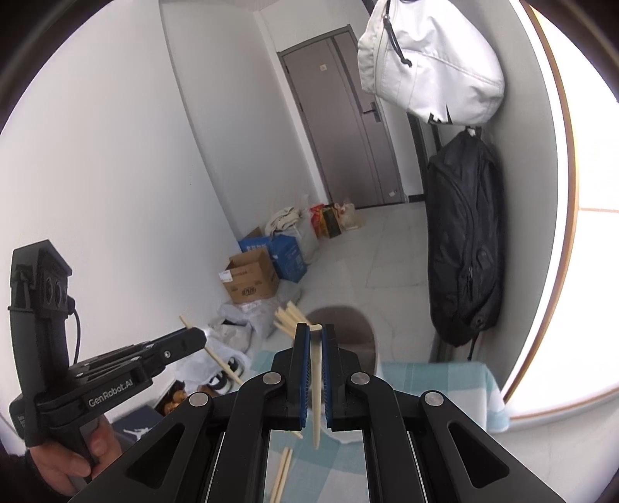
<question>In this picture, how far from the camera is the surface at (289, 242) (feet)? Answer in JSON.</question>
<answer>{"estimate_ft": 4.9}</answer>
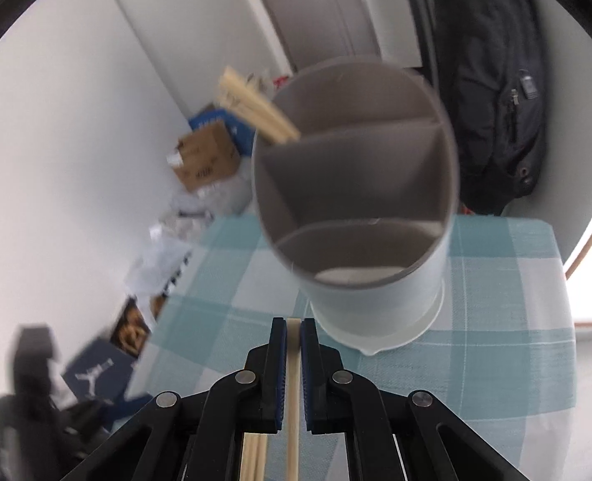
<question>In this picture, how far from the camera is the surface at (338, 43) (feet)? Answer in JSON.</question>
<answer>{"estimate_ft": 5.9}</answer>
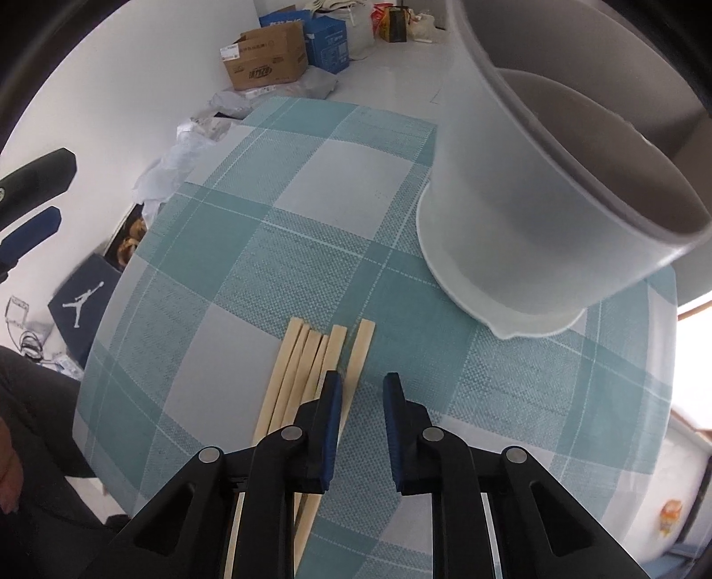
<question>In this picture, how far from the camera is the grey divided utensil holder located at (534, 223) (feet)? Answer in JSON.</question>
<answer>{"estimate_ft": 0.2}</answer>
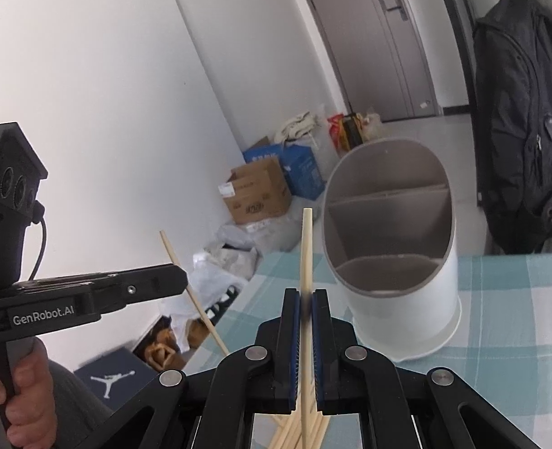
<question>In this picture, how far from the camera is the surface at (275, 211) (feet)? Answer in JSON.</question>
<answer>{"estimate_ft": 4.0}</answer>
